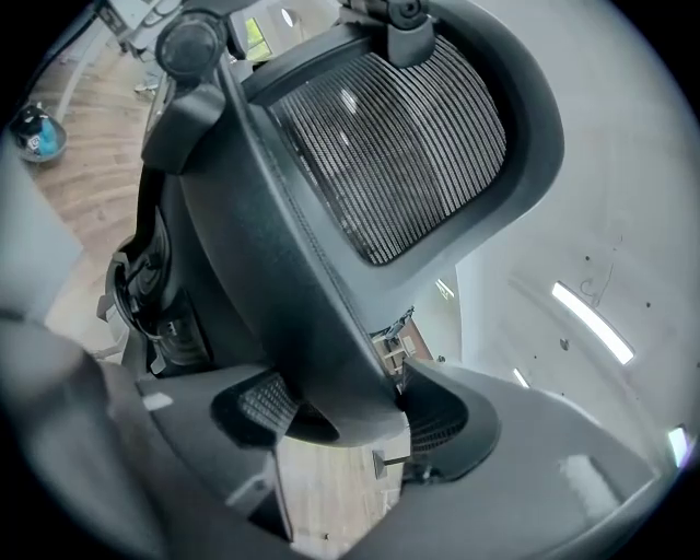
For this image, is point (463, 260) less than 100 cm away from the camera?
No
